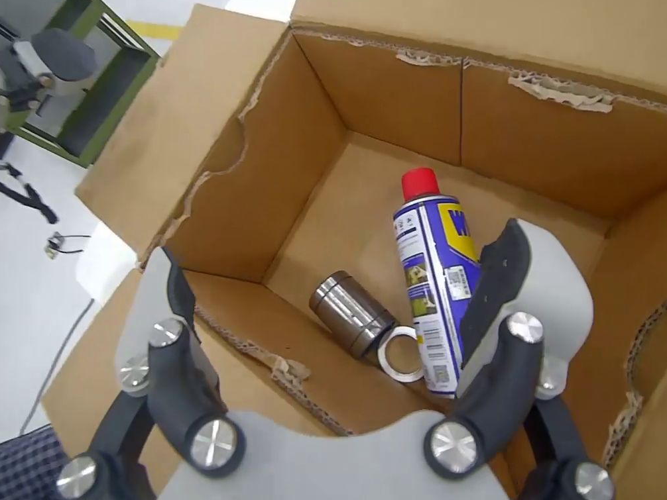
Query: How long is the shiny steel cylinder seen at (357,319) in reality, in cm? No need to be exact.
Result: Lengthwise, the shiny steel cylinder seen at (357,319) comes in at around 7 centimeters.
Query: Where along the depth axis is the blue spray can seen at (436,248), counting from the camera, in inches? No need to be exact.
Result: From the lens, the blue spray can seen at (436,248) is about 10 inches away.
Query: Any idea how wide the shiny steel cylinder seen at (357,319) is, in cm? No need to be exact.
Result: The breadth of the shiny steel cylinder seen at (357,319) is about 5 centimeters.
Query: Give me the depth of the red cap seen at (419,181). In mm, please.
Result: The distance from the camera to the red cap seen at (419,181) is 296 millimeters.
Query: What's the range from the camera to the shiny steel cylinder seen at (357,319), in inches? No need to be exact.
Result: From the lens, the shiny steel cylinder seen at (357,319) is about 11 inches away.
